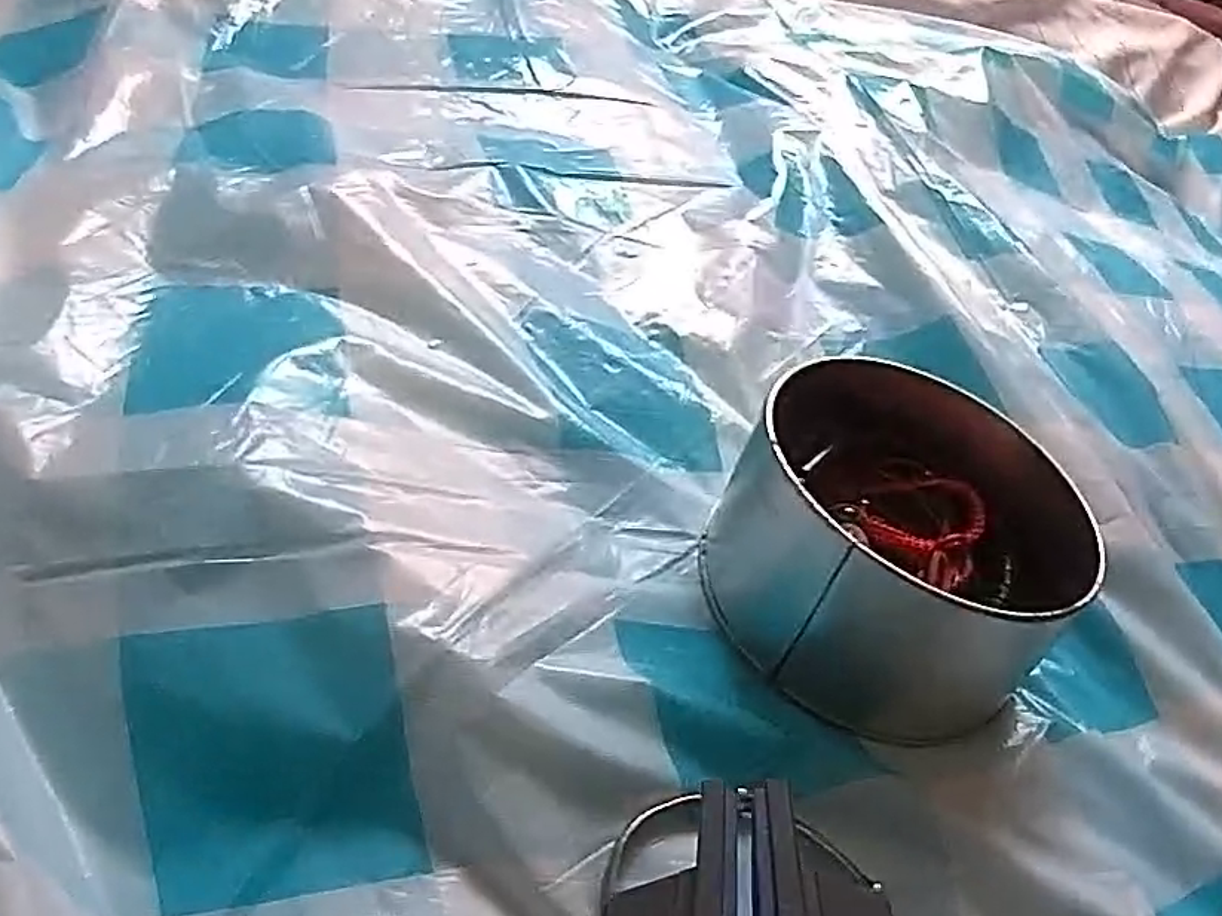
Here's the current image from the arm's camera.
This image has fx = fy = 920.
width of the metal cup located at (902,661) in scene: 8.7 cm
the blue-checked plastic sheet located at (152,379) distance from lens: 18.3 cm
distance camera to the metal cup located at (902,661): 20.9 cm
